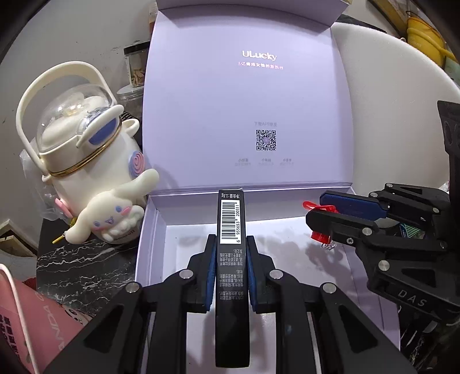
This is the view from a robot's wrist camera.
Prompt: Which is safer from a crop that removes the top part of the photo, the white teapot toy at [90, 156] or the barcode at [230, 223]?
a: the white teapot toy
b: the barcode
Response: b

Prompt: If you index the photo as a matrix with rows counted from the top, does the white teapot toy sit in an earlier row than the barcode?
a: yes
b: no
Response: a

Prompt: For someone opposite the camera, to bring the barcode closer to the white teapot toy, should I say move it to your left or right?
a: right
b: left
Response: a

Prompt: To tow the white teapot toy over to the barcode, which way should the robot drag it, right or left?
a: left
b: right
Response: b

